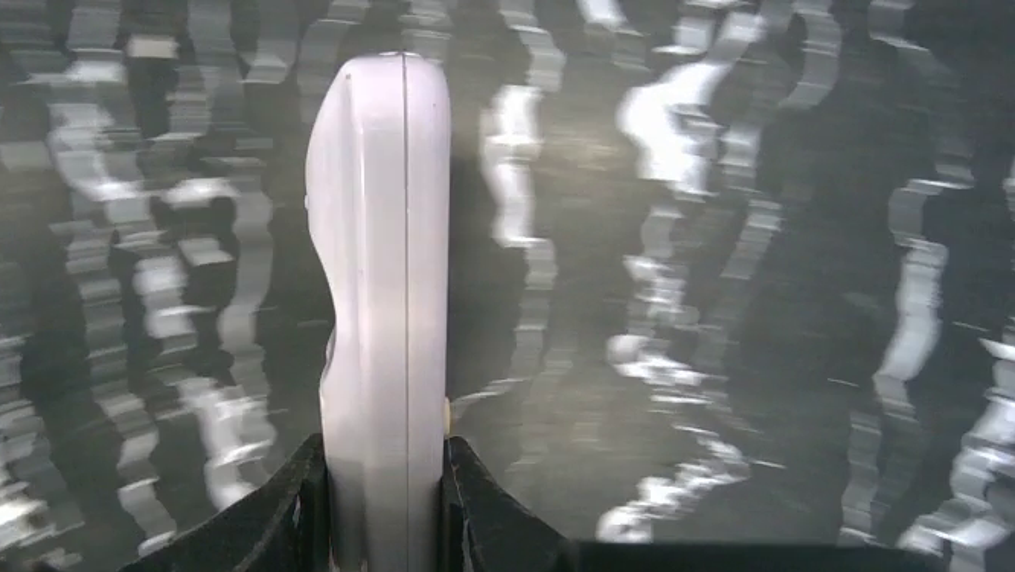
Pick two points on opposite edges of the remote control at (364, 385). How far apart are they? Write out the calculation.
True size ≈ 2.1 cm
Edges: (320, 385), (444, 385)
Size in pixels = 444 - 320 = 124 px
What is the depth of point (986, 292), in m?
0.230
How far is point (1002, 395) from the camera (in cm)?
23.9
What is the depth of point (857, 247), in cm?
22.7
